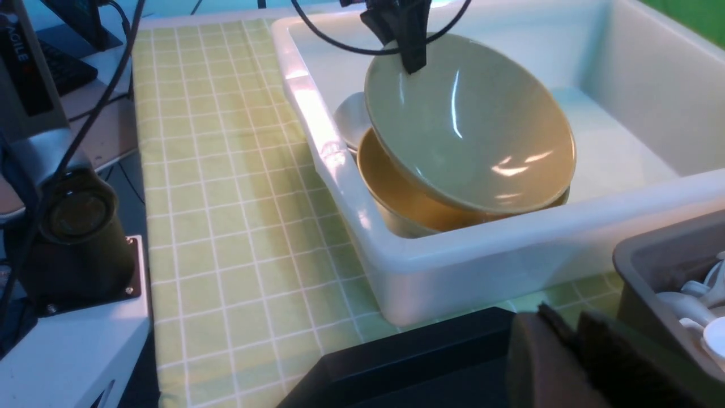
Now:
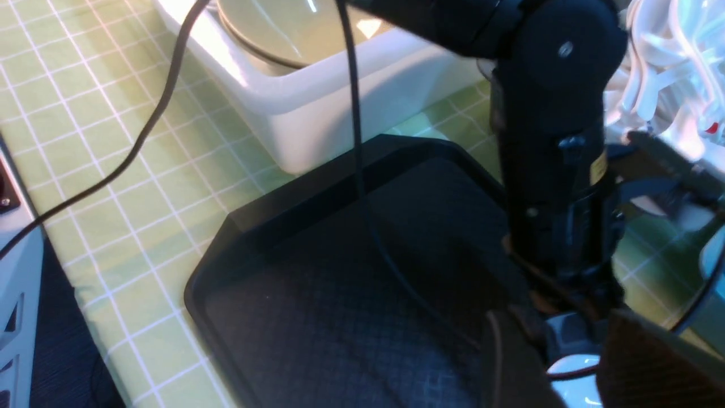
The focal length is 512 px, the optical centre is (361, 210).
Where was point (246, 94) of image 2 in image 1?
[372, 248]
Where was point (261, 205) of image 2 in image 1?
[357, 355]
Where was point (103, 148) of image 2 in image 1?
[228, 259]
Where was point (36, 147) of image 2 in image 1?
[171, 246]
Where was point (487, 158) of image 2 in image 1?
hidden
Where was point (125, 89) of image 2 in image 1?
[262, 209]
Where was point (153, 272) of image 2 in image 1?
[236, 398]
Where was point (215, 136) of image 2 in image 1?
[329, 270]
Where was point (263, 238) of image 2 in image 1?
[351, 390]
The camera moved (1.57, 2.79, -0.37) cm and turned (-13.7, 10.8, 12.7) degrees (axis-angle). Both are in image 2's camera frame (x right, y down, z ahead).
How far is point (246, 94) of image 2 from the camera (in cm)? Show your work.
Same point in image 1: (372, 248)
Lens distortion: small
Corrected for the turn = (372, 248) rotated by (13.7, -10.8, -12.7) degrees = (269, 133)
Disparity in y = 133 - 94 = 39 px
Pixels from centre = 133 - 210 = -77 px
Depth = (focal length * move down - pixels from centre * move ahead) / disparity = (512 * 2.79 - (-77) * (-0.37)) / 39 = (1428.48 - 28.49) / 39 = 1399.99 / 39 = 35.9 cm
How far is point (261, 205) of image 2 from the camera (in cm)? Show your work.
Same point in image 1: (357, 355)
Lens distortion: small
Corrected for the turn = (357, 355) rotated by (13.7, -10.8, -12.7) degrees = (280, 239)
Disparity in y = 239 - 205 = 34 px
Pixels from centre = 239 - 210 = 29 px
Depth = (focal length * move down - pixels from centre * move ahead) / disparity = (512 * 2.79 - 29 * (-0.37)) / 34 = (1428.48 - (-10.73)) / 34 = 1439.21 / 34 = 42.3 cm
